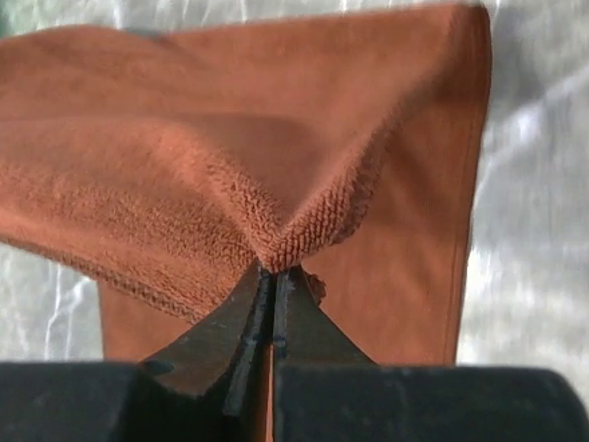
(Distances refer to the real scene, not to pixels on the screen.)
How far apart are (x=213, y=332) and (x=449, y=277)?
0.201 m

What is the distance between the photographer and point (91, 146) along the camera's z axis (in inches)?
8.21

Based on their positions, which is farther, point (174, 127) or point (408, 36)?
point (408, 36)

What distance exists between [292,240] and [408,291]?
0.161 meters

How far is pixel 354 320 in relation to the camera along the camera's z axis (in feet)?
0.999

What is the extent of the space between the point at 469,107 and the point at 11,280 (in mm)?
467

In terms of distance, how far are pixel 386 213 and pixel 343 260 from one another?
39mm

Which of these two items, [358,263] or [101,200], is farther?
[358,263]

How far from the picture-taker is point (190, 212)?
0.563 feet

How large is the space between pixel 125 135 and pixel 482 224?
16.9cm

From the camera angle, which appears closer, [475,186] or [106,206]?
[106,206]

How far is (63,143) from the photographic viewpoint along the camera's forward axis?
215 mm

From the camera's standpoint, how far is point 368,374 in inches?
1.33

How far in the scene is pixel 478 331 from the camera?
0.269 m

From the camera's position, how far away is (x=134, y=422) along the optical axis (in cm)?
3.5

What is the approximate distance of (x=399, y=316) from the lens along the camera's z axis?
0.288 metres

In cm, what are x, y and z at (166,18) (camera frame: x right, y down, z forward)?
(-8.1, -12.9, 33.0)

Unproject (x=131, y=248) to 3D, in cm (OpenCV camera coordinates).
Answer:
(-5.6, 0.9, 18.1)

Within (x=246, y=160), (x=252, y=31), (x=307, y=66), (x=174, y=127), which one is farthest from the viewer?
(x=252, y=31)

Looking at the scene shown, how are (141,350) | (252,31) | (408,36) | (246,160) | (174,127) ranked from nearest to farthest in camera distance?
(246,160)
(174,127)
(408,36)
(252,31)
(141,350)

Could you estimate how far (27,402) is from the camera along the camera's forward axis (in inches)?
1.29

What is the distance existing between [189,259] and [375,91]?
111 mm

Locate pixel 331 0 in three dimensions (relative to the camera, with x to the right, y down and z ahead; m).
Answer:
(0.019, -0.114, 0.268)
